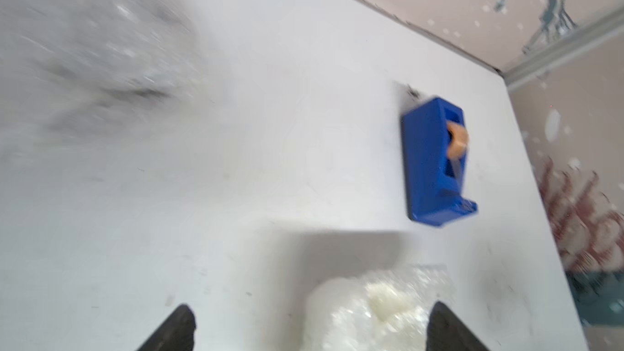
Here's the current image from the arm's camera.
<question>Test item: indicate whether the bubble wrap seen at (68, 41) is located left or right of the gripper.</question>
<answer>Left</answer>
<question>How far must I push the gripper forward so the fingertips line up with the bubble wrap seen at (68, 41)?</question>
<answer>Roughly 8.3 in</answer>
